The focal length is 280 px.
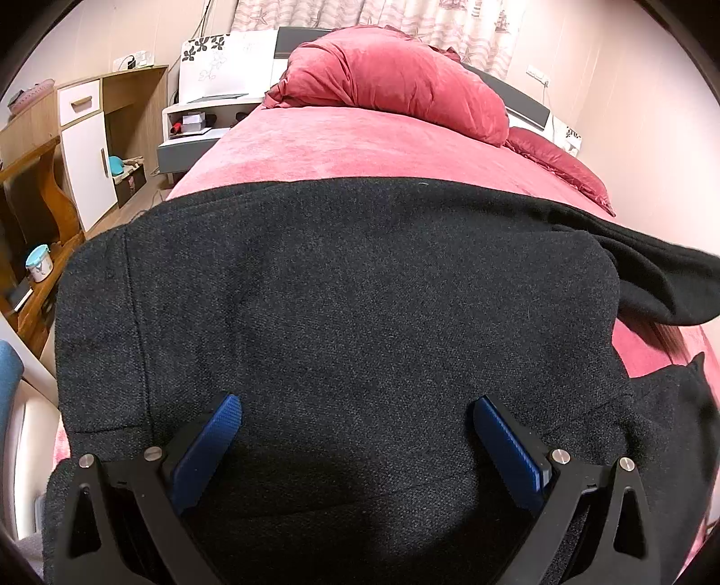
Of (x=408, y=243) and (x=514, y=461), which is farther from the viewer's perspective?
(x=408, y=243)

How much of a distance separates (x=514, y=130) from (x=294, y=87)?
1137 mm

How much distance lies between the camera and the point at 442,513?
7.7 cm

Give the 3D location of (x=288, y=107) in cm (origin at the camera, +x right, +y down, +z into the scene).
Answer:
(-19.4, -58.1, 61.5)

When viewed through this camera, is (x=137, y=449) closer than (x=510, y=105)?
Yes

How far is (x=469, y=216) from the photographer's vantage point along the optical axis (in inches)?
7.16

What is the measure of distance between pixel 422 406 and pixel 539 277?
0.400ft

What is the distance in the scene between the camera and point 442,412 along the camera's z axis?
4.08 inches

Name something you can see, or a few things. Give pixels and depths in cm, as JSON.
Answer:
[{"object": "pink blanket", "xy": [324, 149], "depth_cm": 29.9}, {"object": "black woollen coat", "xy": [360, 315], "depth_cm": 12.4}]

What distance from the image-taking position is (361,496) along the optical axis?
3.18 inches

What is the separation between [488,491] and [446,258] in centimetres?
12.3

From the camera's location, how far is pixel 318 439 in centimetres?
9.3

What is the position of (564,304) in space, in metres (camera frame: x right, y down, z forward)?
(0.128, -0.005, 0.138)

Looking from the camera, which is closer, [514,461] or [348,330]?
[514,461]

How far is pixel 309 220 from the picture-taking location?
149mm

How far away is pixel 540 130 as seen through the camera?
4.633ft

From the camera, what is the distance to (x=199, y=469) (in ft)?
0.211

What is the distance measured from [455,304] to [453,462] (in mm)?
76
